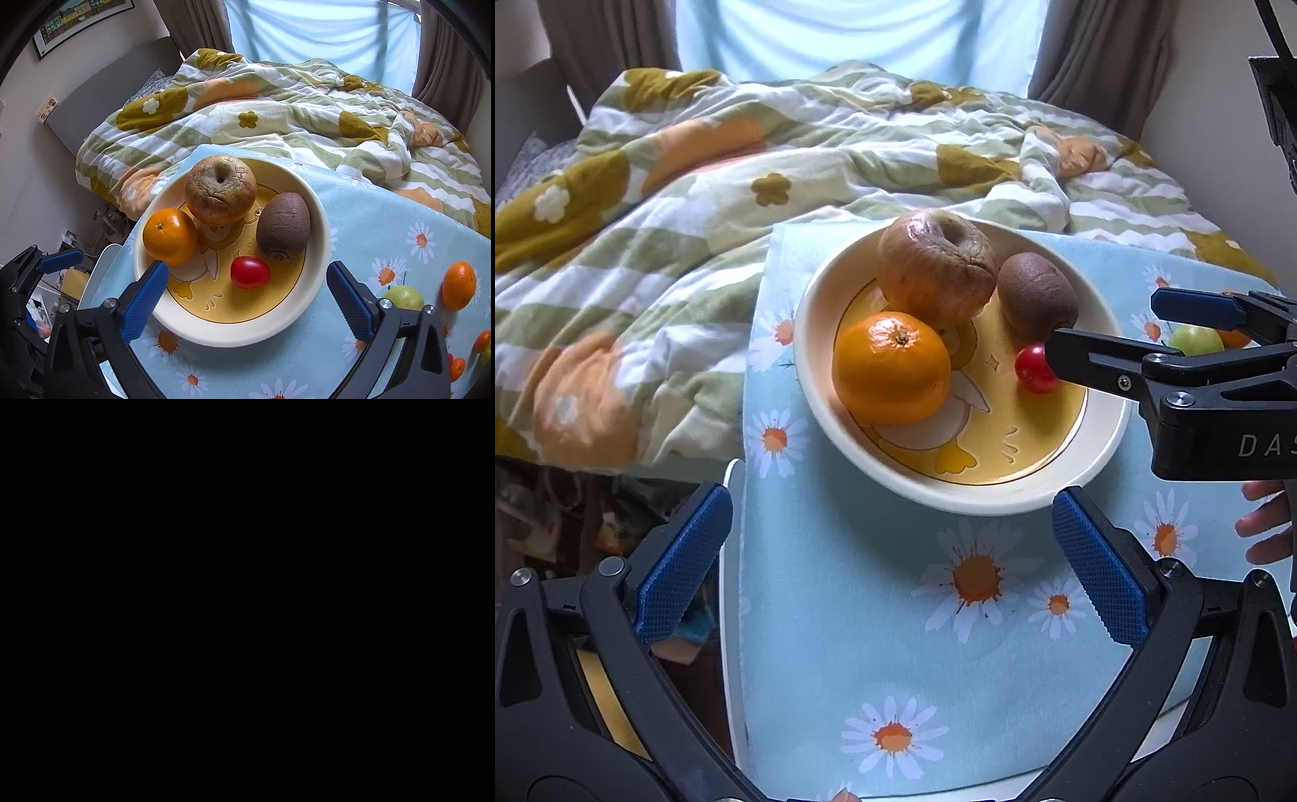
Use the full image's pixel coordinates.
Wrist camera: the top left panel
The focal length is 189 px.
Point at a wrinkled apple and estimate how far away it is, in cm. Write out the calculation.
Position in the image: (220, 193)
Endpoints: (194, 216), (246, 164)
Span in pixels = sqrt((246 - 194)**2 + (216 - 164)**2) = 74 px
Real span ~ 6.8 cm
Depth = focal length * real span / span in pixels = 189 * 6.8 / 74 = 17.4 cm
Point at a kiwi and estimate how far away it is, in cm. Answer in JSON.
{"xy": [284, 228], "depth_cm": 15.4}
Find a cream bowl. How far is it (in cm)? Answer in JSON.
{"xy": [319, 246], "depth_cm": 15.2}
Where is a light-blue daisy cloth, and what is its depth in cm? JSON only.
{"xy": [384, 221], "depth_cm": 17.8}
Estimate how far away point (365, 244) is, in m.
0.171
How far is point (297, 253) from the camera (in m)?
0.157
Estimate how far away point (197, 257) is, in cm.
19.3
